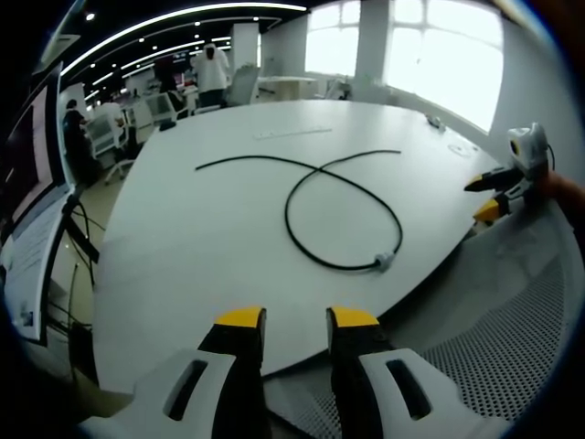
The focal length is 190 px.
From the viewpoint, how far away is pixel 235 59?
3.660 m

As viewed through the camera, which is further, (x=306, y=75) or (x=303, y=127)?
(x=306, y=75)

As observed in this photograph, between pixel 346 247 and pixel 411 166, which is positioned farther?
pixel 411 166

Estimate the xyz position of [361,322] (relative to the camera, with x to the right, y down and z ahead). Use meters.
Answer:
(0.034, 0.052, 0.084)

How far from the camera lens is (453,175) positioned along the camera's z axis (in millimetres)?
519

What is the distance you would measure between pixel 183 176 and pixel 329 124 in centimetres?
58.9

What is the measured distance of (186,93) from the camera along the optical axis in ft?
7.119

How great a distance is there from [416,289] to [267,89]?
590.8cm

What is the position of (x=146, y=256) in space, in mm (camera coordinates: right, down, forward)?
(-250, 61, 251)

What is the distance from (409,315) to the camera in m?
0.210

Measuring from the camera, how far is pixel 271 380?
15.6 centimetres

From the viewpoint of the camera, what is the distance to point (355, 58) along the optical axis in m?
2.245

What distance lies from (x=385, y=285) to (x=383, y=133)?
0.711 m

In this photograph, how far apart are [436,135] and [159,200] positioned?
4.623ft

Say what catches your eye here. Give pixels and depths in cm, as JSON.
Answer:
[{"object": "gland", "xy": [383, 263], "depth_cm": 25.4}]

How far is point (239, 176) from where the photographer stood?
1.356ft

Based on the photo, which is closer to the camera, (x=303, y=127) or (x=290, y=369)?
(x=290, y=369)

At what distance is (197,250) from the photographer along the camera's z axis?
0.890 feet
